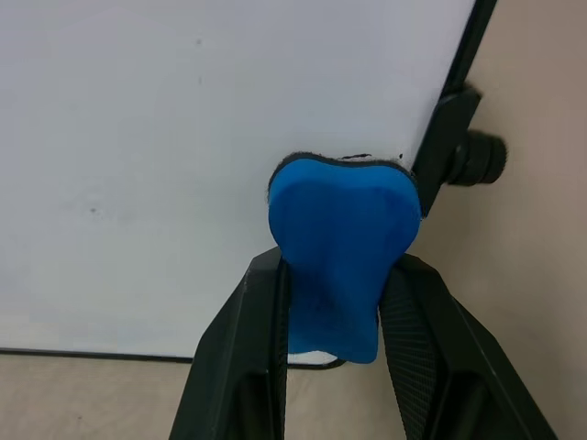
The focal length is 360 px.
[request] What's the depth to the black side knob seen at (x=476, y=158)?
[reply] 10.1 centimetres
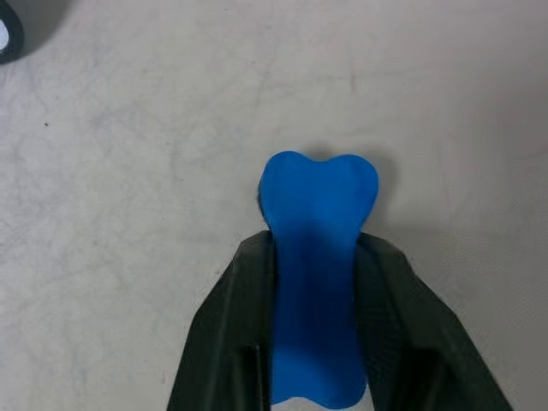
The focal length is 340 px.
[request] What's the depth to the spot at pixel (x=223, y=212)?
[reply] 11.6 centimetres
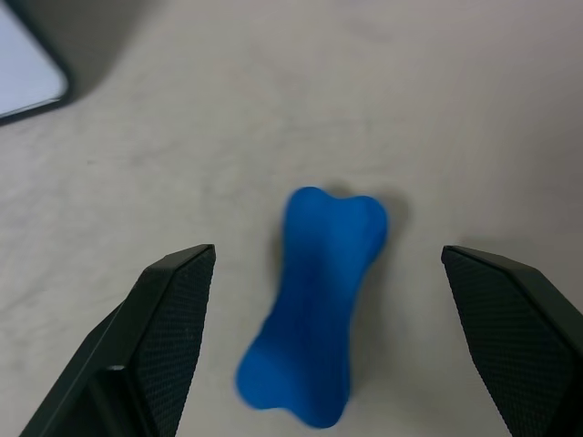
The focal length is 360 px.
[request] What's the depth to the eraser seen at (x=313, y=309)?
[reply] 10.7 centimetres
